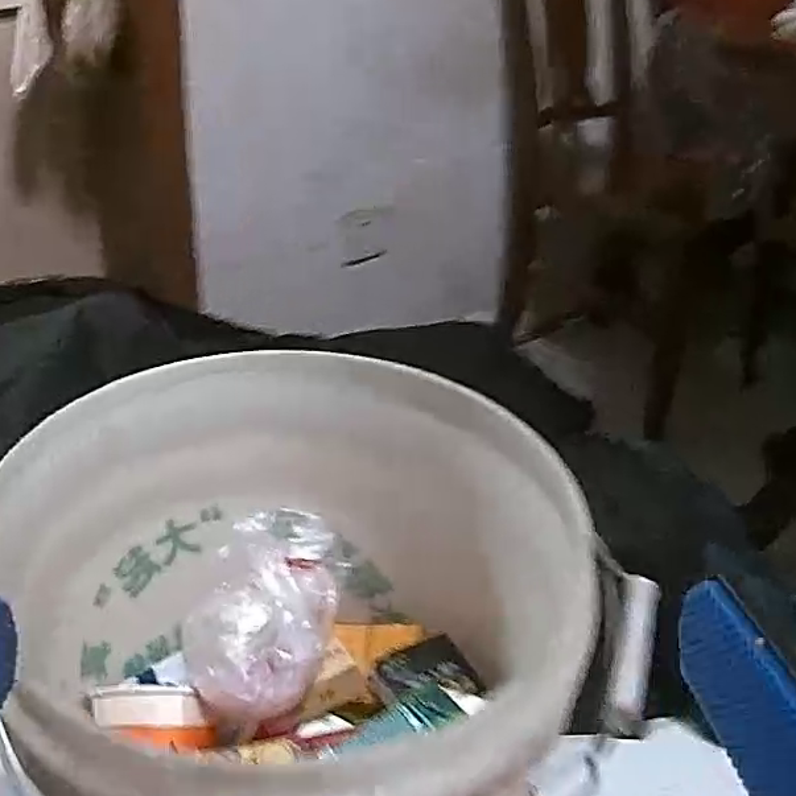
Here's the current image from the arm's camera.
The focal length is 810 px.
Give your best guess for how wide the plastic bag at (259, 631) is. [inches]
about 2.4 inches

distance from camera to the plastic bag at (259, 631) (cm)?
about 35.2 centimetres

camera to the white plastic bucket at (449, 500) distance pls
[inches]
about 15.4 inches

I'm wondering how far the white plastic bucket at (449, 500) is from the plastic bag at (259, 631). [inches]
about 4.4 inches

